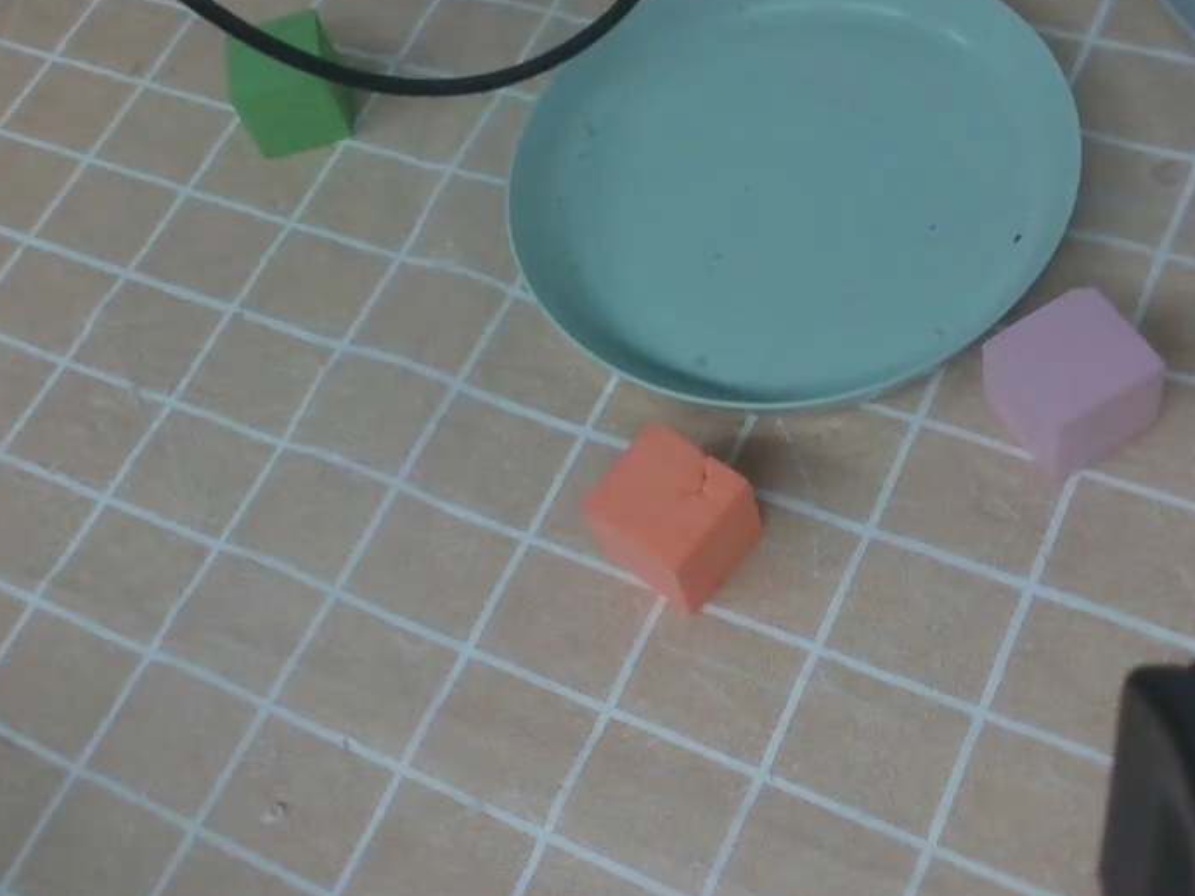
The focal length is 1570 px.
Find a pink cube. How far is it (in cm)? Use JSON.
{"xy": [1069, 364], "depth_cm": 44.5}
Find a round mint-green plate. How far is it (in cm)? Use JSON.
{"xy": [799, 165], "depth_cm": 54.4}
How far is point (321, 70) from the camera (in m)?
0.536
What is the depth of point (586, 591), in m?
0.484
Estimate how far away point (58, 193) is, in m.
0.621
